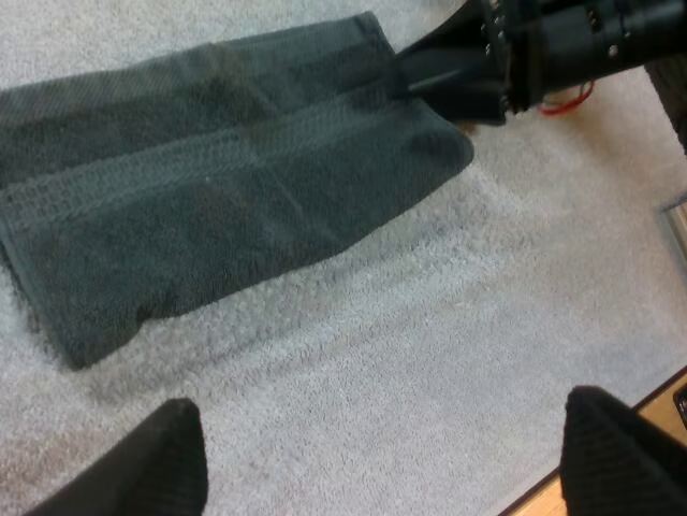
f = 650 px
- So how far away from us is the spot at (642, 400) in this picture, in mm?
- 506 mm
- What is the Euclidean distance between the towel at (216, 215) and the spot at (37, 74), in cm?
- 11.6 cm
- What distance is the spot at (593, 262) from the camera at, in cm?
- 52.0 cm
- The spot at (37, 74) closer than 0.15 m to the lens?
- no
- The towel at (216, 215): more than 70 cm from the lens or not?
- no
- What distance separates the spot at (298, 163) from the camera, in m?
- 0.403 m
